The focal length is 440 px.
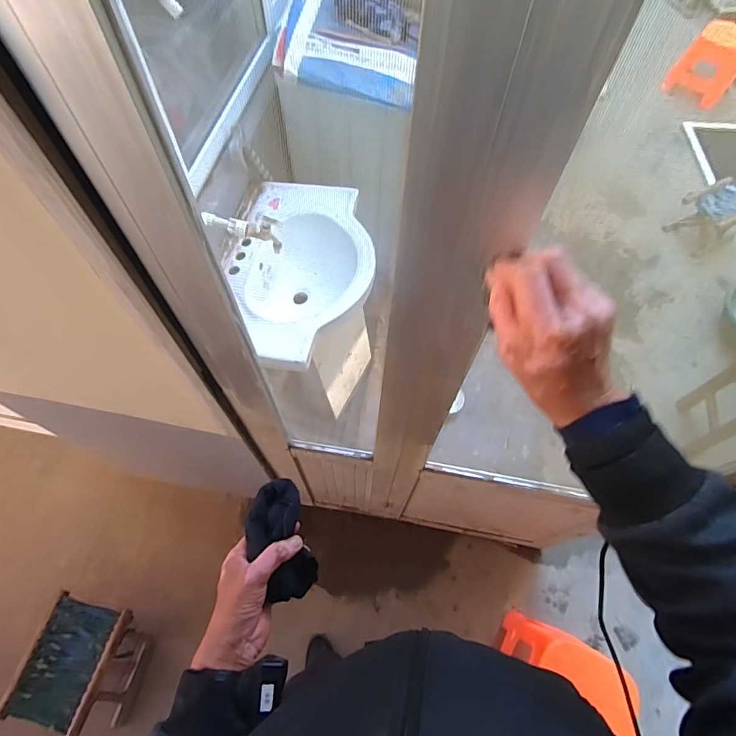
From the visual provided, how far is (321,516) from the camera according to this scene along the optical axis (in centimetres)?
154.9

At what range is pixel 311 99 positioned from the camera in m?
1.45

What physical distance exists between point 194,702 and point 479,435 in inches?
56.76

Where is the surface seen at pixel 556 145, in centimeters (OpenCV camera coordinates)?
(12.1, -14.3, 29.0)

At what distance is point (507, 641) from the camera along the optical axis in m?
1.32

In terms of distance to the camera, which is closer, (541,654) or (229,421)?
(229,421)

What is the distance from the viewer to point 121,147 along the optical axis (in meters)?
0.36

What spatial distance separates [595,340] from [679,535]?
154 mm

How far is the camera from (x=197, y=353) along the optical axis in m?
0.64

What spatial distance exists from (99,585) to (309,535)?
2.377 feet

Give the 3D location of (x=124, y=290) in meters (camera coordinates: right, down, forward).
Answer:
(-0.283, -0.089, 0.515)

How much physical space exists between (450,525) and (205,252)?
1.34 meters

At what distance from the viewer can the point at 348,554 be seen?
1509mm

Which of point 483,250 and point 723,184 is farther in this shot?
point 723,184

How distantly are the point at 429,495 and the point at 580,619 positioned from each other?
0.65 metres

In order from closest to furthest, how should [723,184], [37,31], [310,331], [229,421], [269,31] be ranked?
[37,31]
[229,421]
[310,331]
[269,31]
[723,184]

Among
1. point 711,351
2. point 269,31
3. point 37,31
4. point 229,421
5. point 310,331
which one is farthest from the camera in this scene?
point 711,351

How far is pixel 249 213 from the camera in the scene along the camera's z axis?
1343 mm

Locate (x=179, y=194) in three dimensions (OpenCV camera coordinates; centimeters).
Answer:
(-16.8, -15.4, 39.8)

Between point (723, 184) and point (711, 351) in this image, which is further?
point (723, 184)

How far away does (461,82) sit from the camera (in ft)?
0.89

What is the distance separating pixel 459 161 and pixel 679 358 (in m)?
2.05

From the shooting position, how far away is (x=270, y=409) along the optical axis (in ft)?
2.64
